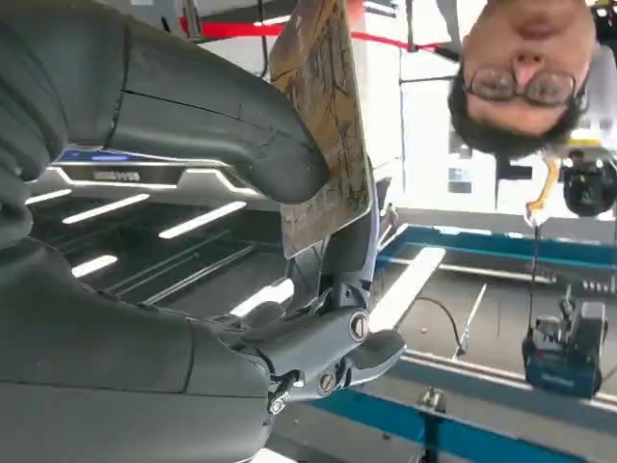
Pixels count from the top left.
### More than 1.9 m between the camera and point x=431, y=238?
Yes

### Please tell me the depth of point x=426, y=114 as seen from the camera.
4.80 m

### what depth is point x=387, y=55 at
4.68 m

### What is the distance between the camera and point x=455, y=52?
2.80 m

